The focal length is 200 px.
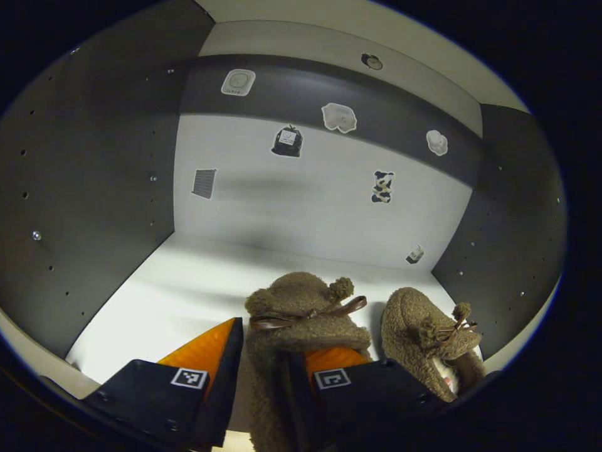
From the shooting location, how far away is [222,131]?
0.715 feet

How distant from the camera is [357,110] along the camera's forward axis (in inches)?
8.35

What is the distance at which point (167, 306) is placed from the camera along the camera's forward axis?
157 mm

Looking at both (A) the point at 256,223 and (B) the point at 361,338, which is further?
(A) the point at 256,223

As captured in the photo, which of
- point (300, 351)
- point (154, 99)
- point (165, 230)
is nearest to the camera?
point (300, 351)

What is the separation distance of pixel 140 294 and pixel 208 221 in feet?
0.55

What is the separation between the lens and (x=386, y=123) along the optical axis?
0.723 feet

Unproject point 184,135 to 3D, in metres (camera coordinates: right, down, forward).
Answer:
(-0.151, -0.144, 0.213)

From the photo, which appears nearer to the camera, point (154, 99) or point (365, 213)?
point (154, 99)

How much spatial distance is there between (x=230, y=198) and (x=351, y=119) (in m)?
0.21

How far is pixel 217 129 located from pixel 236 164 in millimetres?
62

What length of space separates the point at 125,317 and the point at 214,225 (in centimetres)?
20.5

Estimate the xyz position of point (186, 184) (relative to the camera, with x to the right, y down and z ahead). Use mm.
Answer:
(-164, -70, 252)

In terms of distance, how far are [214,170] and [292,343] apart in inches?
9.80

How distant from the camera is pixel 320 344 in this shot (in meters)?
0.09

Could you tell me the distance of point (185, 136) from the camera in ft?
0.70

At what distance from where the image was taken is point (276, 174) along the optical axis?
256 millimetres

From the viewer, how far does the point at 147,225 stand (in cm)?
19.8

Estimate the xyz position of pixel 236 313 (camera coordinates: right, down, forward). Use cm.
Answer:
(-6.3, 10.4, 18.2)

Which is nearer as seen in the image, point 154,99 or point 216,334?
point 216,334

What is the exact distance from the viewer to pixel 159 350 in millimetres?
107

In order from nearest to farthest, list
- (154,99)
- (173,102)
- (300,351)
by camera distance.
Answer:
(300,351) → (154,99) → (173,102)

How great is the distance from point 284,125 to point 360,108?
0.345ft
